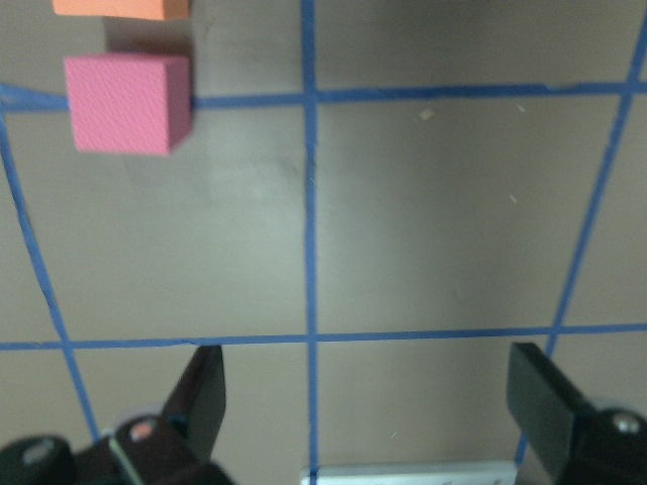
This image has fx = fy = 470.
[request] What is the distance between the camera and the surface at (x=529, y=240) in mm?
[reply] 421
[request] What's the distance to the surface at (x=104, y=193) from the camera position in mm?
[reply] 394
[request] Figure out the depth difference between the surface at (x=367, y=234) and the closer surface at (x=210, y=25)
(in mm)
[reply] 81
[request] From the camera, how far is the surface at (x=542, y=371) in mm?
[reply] 124
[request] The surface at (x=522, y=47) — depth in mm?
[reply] 342
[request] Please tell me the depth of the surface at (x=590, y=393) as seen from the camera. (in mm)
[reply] 521
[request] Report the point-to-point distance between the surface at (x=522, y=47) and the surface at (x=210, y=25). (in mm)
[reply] 224
